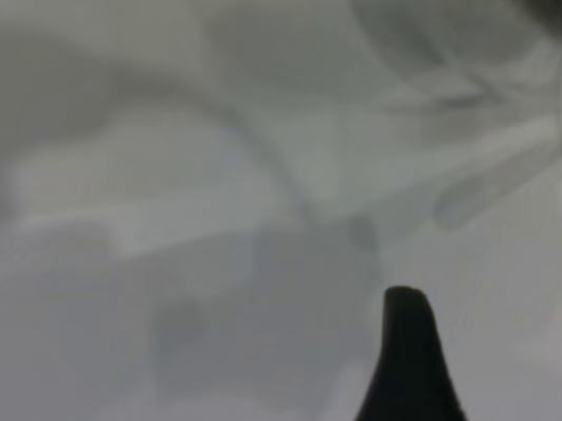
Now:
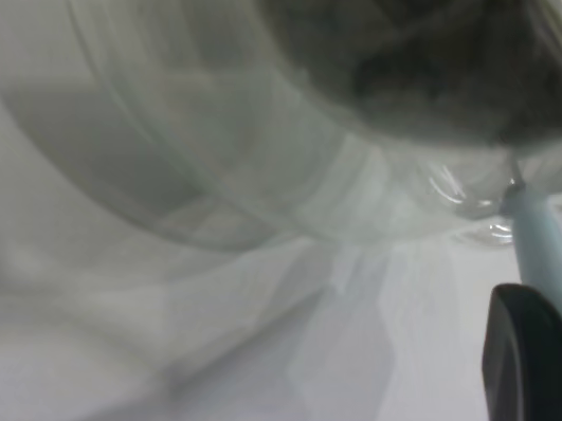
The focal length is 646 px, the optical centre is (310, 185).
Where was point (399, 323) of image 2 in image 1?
[530, 200]
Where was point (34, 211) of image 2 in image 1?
[325, 86]
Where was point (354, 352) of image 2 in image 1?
[494, 210]
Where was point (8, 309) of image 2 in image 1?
[309, 136]
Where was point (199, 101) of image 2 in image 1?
[420, 32]
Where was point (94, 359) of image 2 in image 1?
[344, 172]
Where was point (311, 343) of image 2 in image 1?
[466, 197]
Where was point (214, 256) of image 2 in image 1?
[414, 130]
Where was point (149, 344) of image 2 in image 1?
[372, 172]
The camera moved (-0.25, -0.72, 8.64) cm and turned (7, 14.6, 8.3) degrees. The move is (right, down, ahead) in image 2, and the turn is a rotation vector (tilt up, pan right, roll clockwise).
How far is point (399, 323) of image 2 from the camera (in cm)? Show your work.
Match in image 1: (530, 200)
Lens distortion: small
Without the rotation = (530, 200) rotated by (-7, -14.6, -8.3) degrees = (364, 258)
Shift in y = 258 − 323 = -65 px
Pixels from centre = 258 − 185 = 73 px
Depth = (focal length × move down − pixels from centre × move ahead) / shift = (646 × (-0.72) − 73 × 8.64) / (-65) = (-465.12 − 630.72) / (-65) = -1095.84 / (-65) = 16.9 cm
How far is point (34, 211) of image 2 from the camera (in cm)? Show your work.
Match in image 1: (325, 86)
Lens distortion: small
Without the rotation = (325, 86) rotated by (-7, -14.6, -8.3) degrees = (150, 175)
Shift in x = 150 − 34 = 116 px
Pixels from centre = 150 − 310 = -160 px
Depth = (focal length × move right − pixels from centre × move ahead) / shift = (646 × (-0.25) − (-160) × 8.64) / 116 = (-161.5 − (-1382.4)) / 116 = 1220.9 / 116 = 10.5 cm
